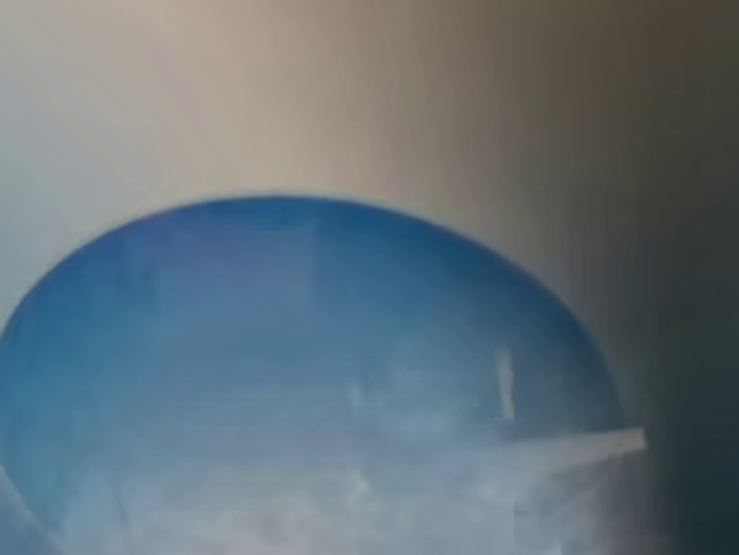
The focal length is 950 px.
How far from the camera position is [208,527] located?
7.8 centimetres

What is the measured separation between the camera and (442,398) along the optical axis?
0.071 meters

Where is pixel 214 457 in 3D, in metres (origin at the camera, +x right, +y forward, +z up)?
(-0.012, 0.075, -0.014)

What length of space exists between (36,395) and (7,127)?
0.021m

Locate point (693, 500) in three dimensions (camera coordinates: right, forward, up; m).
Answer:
(0.025, 0.073, -0.017)

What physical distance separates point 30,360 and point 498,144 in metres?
0.038

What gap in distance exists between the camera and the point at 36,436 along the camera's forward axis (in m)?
0.074

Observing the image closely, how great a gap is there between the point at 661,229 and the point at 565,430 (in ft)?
0.057

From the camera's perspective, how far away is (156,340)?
7.0cm

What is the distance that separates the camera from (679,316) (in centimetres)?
6.5

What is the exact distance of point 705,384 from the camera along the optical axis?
0.222ft

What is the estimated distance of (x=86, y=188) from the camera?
6.4 centimetres

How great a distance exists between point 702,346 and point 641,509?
0.050 ft

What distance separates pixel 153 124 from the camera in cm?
6.2

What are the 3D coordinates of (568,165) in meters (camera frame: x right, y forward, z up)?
(0.013, 0.061, 0.007)

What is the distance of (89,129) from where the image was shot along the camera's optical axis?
6.2cm

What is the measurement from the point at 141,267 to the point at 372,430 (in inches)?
0.83

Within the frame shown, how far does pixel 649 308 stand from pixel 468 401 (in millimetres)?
15
